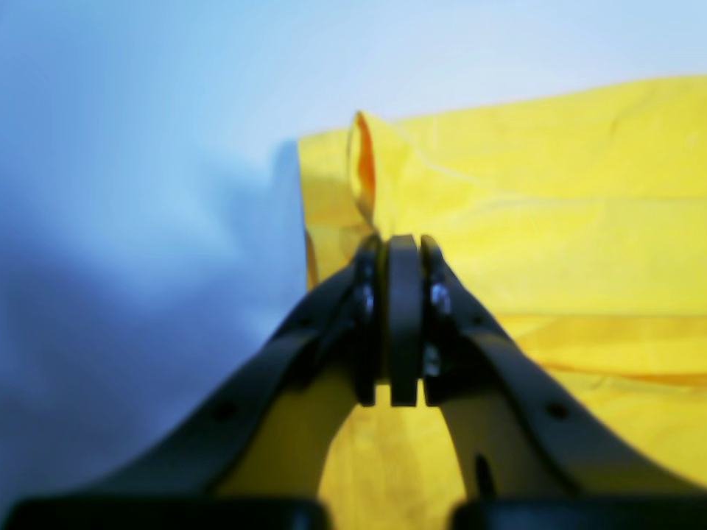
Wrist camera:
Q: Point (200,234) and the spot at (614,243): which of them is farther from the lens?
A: point (200,234)
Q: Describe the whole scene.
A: A dark gripper reaches in from the bottom of the view, with its jaws meeting at a raised fold of yellow fabric. The fabric lies in loose layers across the right side. Around it is a plain, pale bluish surface that is darker and shadowed on the left.
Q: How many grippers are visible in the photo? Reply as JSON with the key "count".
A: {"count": 1}
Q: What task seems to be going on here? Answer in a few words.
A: Grasping or folding fabric
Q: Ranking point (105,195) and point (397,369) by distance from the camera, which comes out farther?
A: point (105,195)
